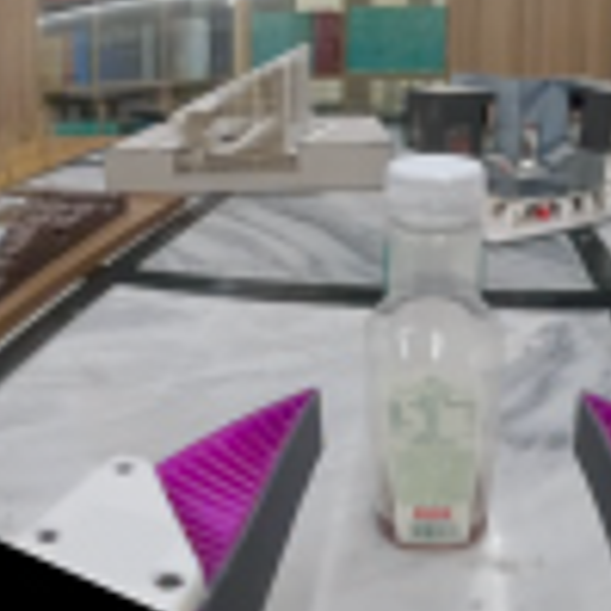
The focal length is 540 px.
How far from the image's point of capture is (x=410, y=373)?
223mm

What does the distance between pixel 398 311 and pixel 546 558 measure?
0.166m

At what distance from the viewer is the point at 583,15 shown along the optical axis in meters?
1.812

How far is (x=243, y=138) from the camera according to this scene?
939 mm

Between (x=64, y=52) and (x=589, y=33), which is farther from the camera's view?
(x=64, y=52)

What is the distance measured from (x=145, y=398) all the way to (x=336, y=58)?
213.6 centimetres

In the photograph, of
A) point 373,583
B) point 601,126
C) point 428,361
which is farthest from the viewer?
point 601,126

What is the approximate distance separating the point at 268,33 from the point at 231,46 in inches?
7.66

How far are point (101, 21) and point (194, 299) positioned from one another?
252.5cm

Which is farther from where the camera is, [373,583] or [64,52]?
[64,52]

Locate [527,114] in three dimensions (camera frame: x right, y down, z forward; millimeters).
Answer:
(305, -265, 672)

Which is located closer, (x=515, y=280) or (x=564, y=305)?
(x=564, y=305)

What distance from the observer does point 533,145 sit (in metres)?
0.714

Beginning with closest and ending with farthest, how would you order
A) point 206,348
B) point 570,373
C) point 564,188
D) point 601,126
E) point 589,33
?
1. point 570,373
2. point 206,348
3. point 601,126
4. point 564,188
5. point 589,33

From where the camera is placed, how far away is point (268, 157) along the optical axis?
0.923 metres

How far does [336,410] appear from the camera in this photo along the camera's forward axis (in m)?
0.399

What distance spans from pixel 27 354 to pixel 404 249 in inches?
16.88

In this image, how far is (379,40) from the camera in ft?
6.933

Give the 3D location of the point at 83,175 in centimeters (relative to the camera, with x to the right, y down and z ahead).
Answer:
(-53.3, -26.6, 116.1)

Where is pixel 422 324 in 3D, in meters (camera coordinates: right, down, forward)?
(0.048, 0.008, 0.219)

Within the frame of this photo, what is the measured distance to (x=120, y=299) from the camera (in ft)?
1.939

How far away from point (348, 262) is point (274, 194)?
1.120 feet

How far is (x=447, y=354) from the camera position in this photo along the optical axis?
219 mm
